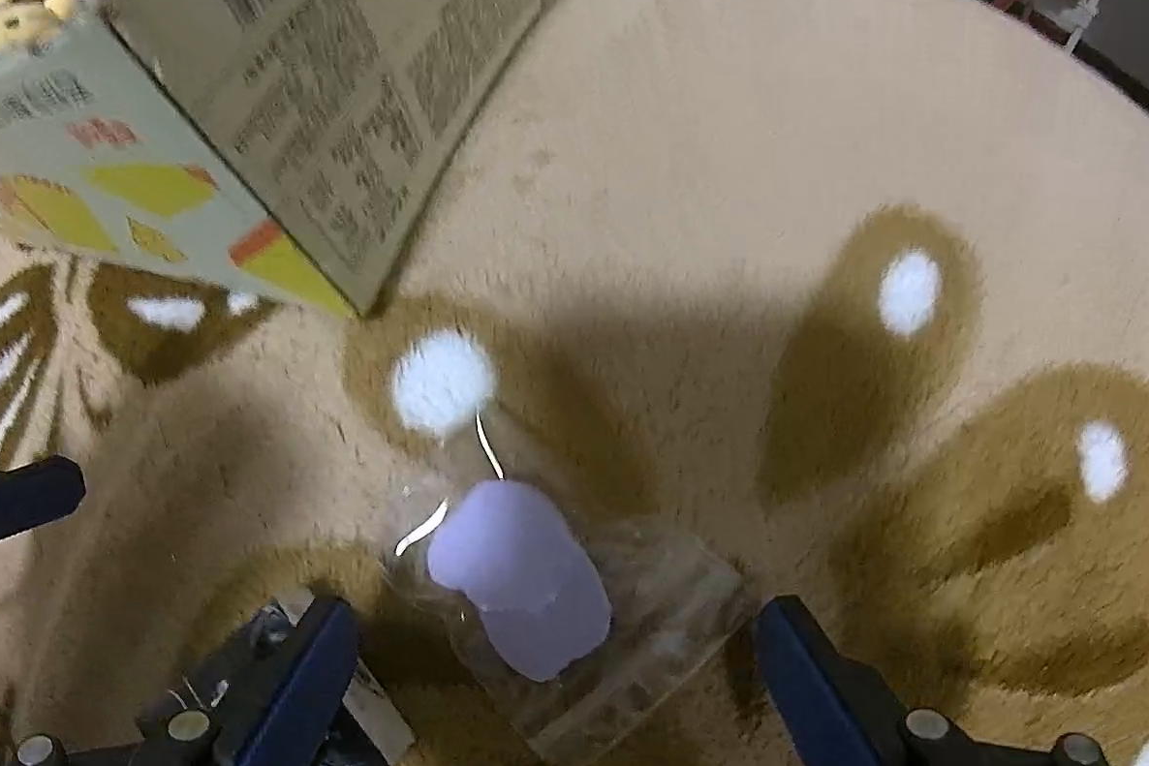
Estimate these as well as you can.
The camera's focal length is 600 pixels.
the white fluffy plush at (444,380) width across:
2.7 cm.
